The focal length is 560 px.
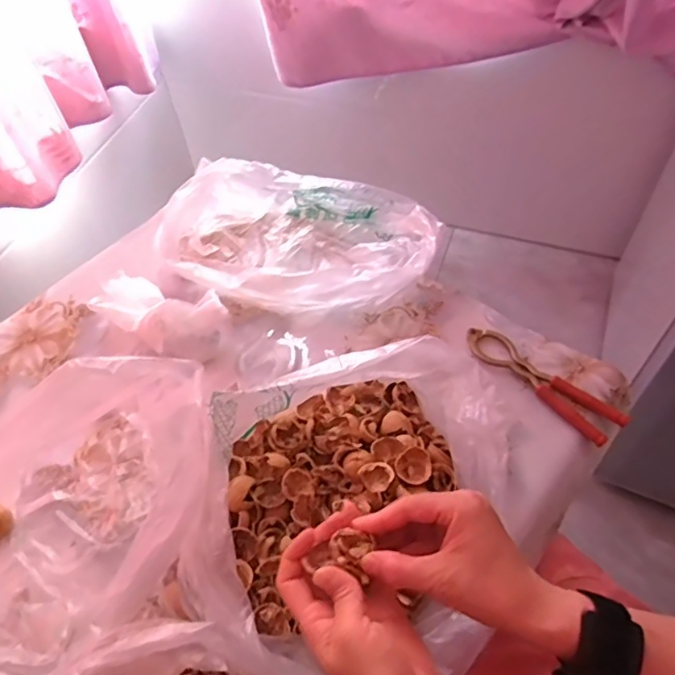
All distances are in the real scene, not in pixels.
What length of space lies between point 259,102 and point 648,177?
0.97 meters

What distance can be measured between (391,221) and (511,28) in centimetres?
61.7

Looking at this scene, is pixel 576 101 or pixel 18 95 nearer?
pixel 18 95

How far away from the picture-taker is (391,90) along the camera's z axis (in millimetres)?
1355

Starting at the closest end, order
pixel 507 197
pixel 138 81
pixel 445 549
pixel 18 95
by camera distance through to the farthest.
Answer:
1. pixel 445 549
2. pixel 18 95
3. pixel 138 81
4. pixel 507 197

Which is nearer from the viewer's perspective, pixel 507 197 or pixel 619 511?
pixel 619 511

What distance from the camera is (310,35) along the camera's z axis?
3.768ft

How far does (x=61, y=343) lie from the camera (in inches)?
25.91

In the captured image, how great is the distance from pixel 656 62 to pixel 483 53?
306mm

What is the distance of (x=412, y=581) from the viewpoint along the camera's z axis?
0.36 meters

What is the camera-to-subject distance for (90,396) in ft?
1.79

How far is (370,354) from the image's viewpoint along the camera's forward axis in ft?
1.70

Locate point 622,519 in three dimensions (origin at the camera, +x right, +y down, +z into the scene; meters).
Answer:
(0.513, 0.327, 1.010)

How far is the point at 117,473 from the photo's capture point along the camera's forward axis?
0.55 m

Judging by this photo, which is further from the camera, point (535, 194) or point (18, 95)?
point (535, 194)

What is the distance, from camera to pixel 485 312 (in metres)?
0.65

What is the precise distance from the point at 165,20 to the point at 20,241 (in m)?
0.65

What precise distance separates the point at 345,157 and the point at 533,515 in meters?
1.24

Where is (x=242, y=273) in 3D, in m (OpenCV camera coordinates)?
(-0.112, -0.076, 0.663)

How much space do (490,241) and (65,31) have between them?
1.04 meters

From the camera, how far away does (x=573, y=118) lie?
1.16 m

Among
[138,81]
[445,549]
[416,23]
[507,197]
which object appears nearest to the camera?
[445,549]

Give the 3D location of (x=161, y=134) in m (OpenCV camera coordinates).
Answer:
(-0.452, -0.522, 1.441)
